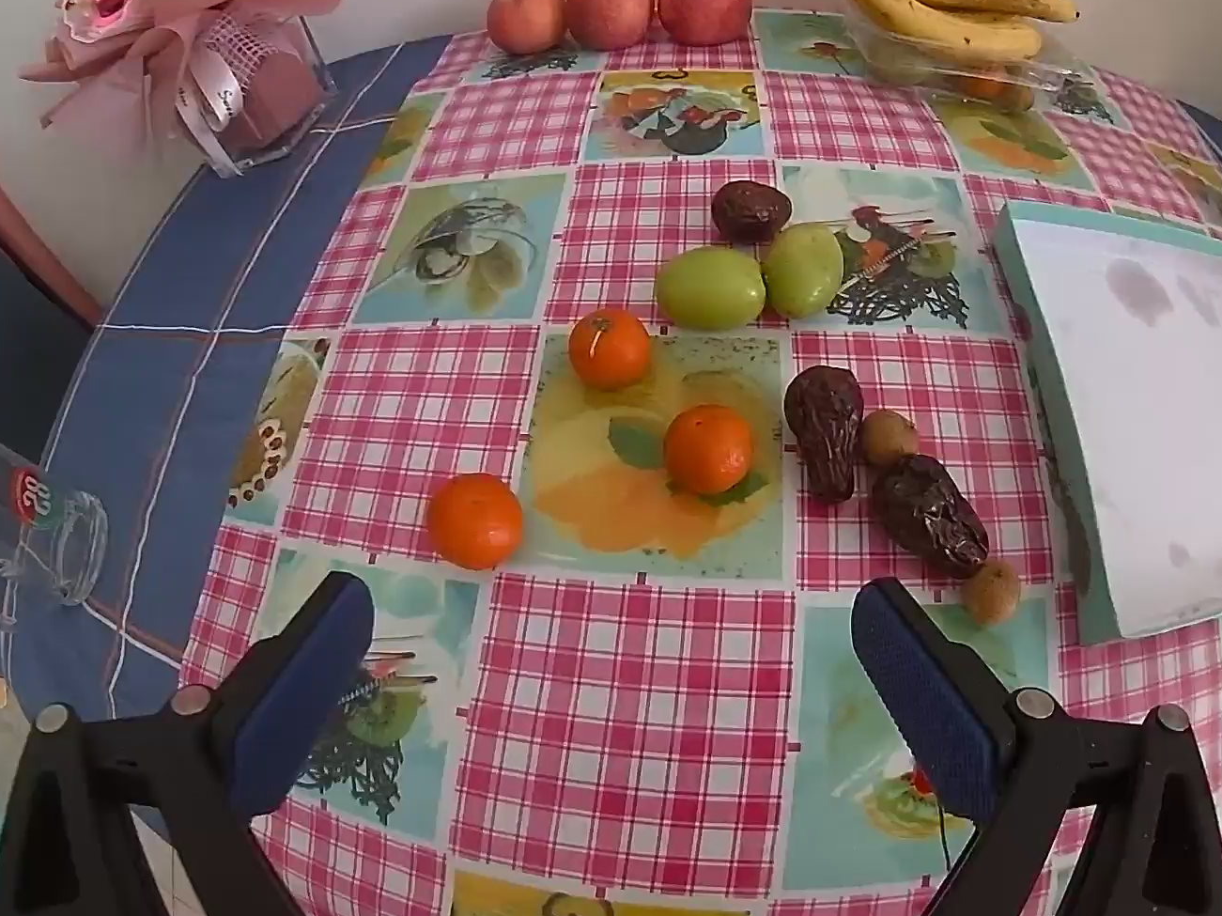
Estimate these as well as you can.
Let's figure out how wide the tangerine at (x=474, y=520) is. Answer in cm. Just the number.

3.8

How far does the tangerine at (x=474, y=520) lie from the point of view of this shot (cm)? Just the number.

21.7

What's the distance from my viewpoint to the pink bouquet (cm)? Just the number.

23.9

